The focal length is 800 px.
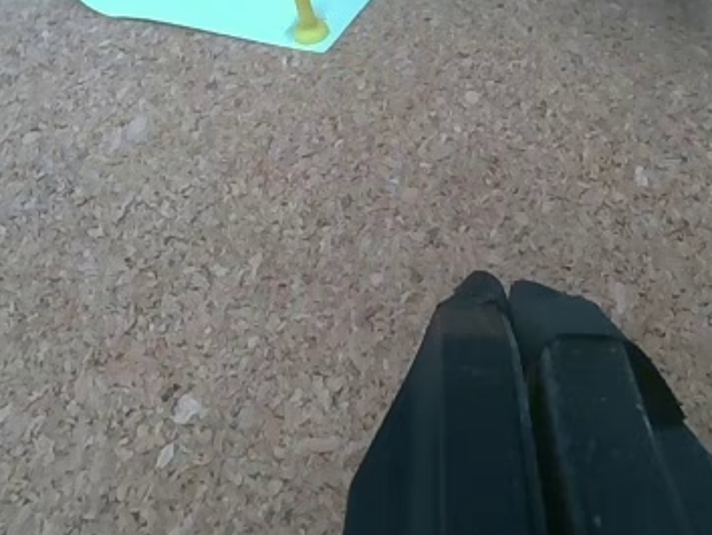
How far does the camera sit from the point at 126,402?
0.369 feet

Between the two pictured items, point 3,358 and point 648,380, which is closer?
point 648,380

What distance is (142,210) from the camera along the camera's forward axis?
0.453ft

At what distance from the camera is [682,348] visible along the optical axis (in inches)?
3.99

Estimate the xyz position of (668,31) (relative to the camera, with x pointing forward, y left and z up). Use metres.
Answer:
(0.147, -0.061, 0.046)

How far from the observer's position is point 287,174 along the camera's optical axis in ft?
0.453

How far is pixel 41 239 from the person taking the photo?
0.138 m

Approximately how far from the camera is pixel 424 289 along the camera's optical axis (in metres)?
0.116

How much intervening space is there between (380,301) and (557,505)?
0.187ft

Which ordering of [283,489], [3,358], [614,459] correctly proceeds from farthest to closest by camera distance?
[3,358], [283,489], [614,459]

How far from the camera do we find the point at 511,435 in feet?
0.221

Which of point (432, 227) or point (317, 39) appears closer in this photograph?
point (432, 227)

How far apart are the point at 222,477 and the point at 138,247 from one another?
0.046 m

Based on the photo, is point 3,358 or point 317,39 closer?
point 3,358

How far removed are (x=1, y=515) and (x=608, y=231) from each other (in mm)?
91

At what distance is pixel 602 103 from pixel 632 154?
0.047 feet

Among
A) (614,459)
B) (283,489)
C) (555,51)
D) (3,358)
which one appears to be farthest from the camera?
(555,51)

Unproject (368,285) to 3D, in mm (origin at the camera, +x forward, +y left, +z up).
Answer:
(118, -2, -3)

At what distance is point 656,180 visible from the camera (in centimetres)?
12.2

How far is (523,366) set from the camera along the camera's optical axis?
0.081m

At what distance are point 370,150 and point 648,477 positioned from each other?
0.087m

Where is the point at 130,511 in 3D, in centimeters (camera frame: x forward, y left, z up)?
(10.1, 2.7, -3.0)

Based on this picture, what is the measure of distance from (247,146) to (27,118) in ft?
0.162
